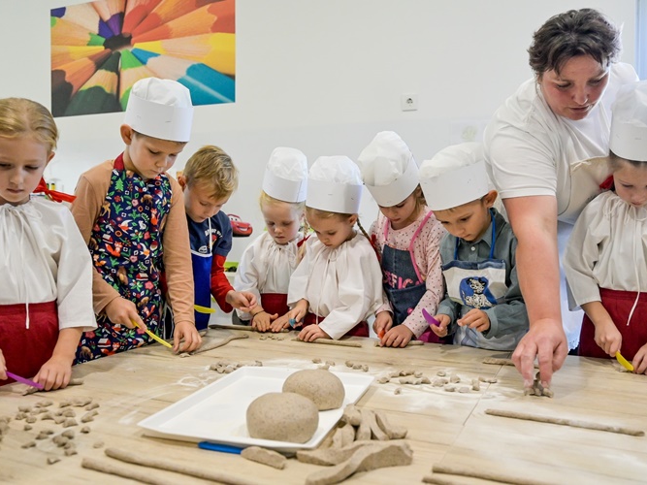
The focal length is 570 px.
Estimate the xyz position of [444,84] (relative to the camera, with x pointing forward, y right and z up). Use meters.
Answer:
(2.98, 0.63, 0.82)

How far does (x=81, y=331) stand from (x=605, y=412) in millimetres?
1127

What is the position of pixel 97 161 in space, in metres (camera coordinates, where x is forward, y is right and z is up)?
(3.88, -1.53, 0.55)

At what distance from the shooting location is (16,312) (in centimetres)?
127

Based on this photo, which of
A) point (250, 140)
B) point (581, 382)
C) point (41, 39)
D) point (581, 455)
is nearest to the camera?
point (581, 455)

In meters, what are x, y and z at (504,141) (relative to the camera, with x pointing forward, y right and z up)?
(1.53, 0.49, 0.27)

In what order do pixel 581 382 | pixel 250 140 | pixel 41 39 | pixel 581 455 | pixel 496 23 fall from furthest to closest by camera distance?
pixel 41 39
pixel 250 140
pixel 496 23
pixel 581 382
pixel 581 455

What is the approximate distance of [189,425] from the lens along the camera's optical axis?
97 centimetres

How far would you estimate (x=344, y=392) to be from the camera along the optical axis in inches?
42.7

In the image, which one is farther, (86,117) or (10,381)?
(86,117)

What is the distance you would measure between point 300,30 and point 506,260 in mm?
2195

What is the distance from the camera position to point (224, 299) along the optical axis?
2.17 m

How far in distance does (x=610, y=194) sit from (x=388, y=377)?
2.47ft

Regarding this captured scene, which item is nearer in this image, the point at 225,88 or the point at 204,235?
the point at 204,235

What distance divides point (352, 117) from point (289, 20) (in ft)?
2.27

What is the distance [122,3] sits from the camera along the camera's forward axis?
374 centimetres

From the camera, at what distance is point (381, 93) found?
3.10 metres

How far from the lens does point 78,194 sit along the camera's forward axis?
62.1 inches

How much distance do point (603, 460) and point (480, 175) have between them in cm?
92

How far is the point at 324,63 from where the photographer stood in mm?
3227

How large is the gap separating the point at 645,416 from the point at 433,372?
0.44m

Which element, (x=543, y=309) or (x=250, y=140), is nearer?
(x=543, y=309)

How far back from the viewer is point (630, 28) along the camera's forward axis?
2634 millimetres
